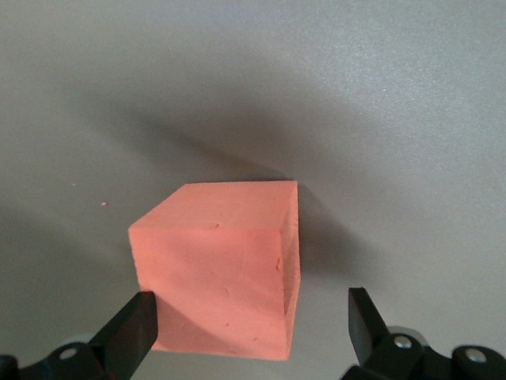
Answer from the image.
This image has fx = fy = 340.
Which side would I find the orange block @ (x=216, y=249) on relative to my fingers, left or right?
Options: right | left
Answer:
left
